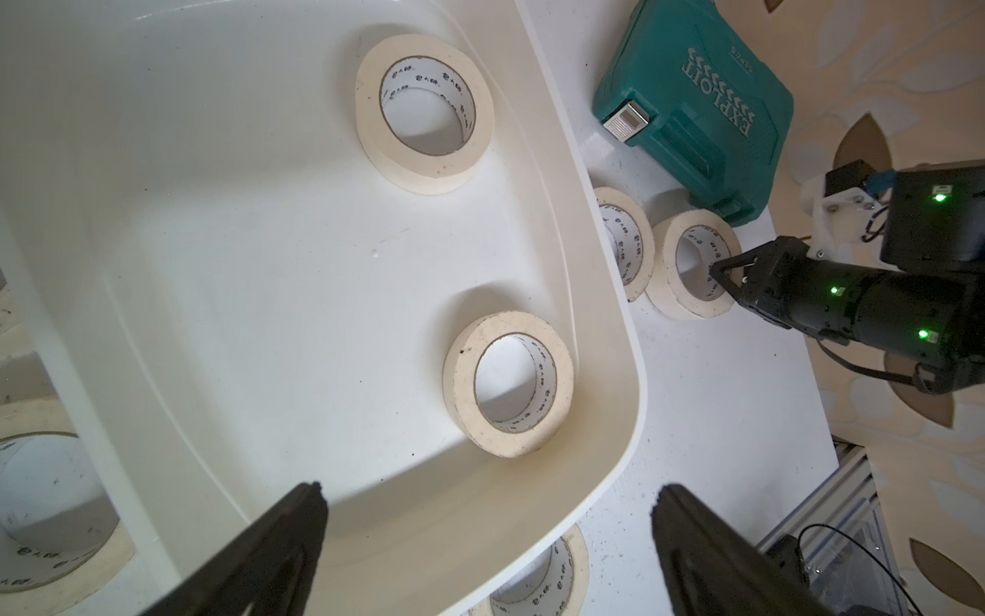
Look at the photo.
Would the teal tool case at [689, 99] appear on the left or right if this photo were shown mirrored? left
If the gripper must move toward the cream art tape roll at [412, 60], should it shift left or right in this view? left
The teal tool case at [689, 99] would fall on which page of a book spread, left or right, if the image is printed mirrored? left
